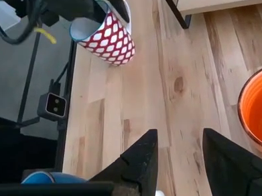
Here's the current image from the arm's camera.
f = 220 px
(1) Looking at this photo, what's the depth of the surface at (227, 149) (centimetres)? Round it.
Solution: Around 8 centimeters
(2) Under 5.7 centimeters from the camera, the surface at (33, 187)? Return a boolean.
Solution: True
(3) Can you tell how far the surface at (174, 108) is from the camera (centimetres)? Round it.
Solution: Around 35 centimeters
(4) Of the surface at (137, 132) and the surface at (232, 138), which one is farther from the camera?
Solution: The surface at (137, 132)
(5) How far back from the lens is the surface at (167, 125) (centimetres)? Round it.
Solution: Around 34 centimeters
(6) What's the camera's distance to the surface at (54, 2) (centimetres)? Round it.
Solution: Around 31 centimeters
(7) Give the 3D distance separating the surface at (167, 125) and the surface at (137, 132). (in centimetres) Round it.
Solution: Around 6 centimeters
